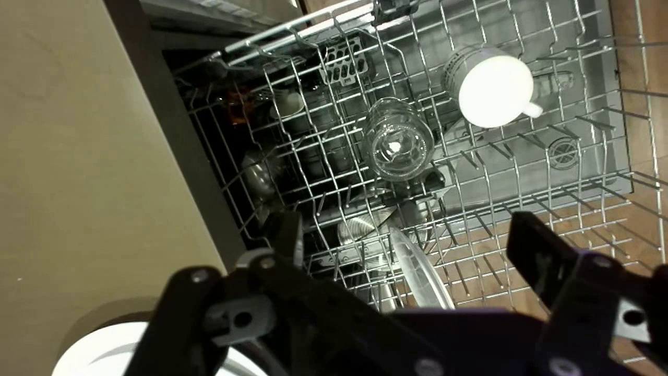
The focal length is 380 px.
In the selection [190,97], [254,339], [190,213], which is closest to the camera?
[254,339]

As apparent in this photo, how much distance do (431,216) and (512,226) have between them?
42.6 cm

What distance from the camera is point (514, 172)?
1.842 ft

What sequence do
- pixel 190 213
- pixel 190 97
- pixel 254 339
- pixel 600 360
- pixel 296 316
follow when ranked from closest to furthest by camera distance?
1. pixel 600 360
2. pixel 296 316
3. pixel 254 339
4. pixel 190 213
5. pixel 190 97

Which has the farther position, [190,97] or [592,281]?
[190,97]

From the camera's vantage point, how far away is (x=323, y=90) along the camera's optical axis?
0.55 m

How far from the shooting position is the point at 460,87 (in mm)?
427

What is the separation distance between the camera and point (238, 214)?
0.50 m

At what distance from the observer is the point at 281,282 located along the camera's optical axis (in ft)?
0.34

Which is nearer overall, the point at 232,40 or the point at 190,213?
the point at 190,213

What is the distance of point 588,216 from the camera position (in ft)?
1.90

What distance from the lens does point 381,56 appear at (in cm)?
52.4

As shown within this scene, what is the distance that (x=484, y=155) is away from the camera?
22.09 inches

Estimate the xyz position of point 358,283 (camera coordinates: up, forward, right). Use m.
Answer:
(-0.158, 0.638, 0.038)

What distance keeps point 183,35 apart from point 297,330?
435mm

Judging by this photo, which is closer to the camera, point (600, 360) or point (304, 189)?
point (600, 360)

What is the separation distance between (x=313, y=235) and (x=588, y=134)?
41.7 centimetres

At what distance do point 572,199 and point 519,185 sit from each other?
96 millimetres

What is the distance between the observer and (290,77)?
1.769 feet

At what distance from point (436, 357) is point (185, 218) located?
0.728 feet

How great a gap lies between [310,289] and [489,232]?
54.0 cm

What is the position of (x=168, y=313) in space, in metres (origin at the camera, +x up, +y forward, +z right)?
(-0.030, 0.092, -0.040)

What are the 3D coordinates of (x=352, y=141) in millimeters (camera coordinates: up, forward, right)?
(72, 571, 24)
